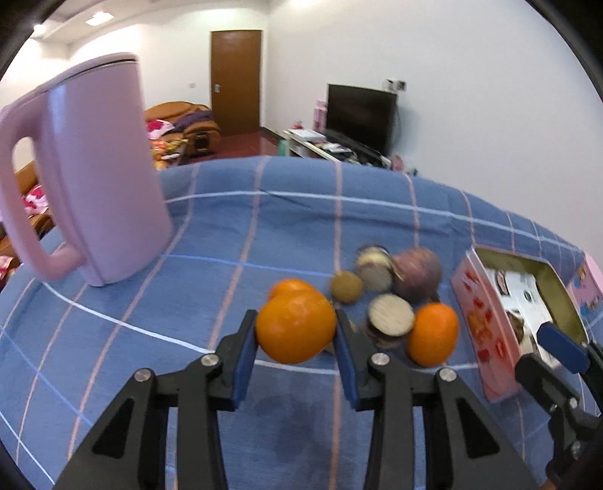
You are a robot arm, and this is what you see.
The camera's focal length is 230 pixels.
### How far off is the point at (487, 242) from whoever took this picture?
It's 22.3 cm away.

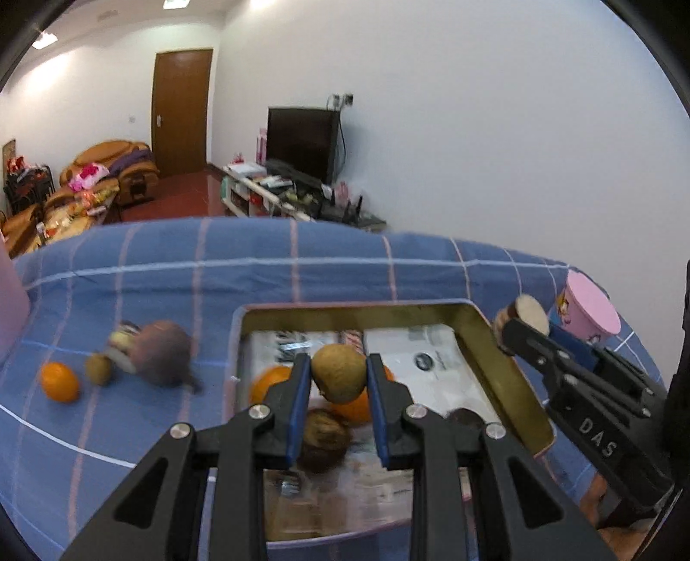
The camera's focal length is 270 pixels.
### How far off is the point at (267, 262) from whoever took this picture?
It's 22.6 cm away.

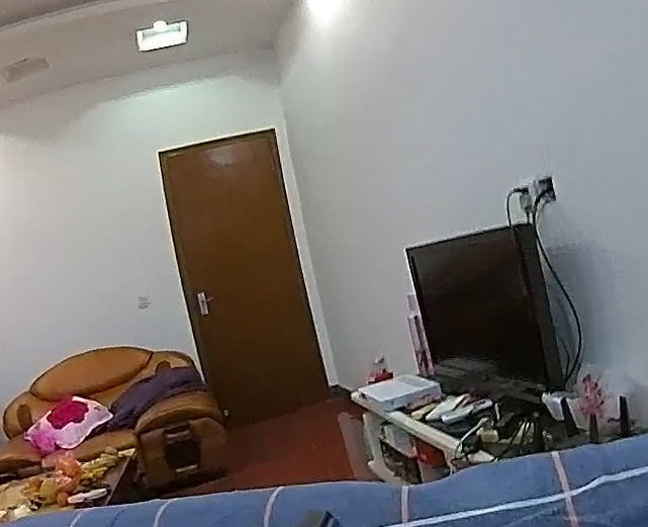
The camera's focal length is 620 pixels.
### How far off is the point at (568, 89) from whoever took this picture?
It's 146.9 cm away.

